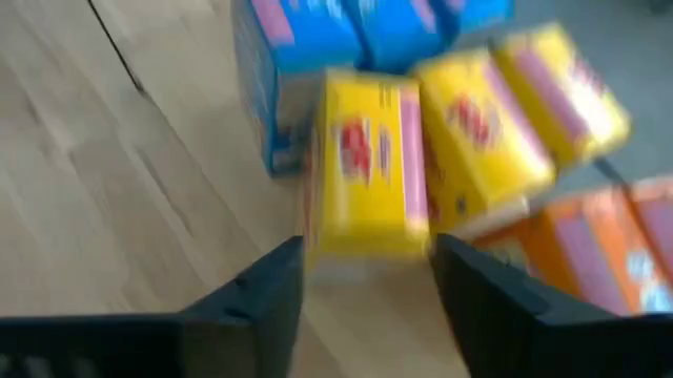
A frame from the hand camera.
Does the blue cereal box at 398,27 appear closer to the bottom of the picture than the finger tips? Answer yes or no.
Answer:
No
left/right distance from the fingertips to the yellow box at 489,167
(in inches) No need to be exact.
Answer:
Right by 2in
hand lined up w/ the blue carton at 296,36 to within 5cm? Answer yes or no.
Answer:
No
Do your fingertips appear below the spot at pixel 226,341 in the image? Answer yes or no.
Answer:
No
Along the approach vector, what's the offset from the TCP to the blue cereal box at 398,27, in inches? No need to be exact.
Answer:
3in
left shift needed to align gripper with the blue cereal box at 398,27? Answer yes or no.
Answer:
No
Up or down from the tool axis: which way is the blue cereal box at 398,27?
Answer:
Up
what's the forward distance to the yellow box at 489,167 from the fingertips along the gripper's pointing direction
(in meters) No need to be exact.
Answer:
0.04m
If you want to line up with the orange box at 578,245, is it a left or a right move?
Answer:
Right
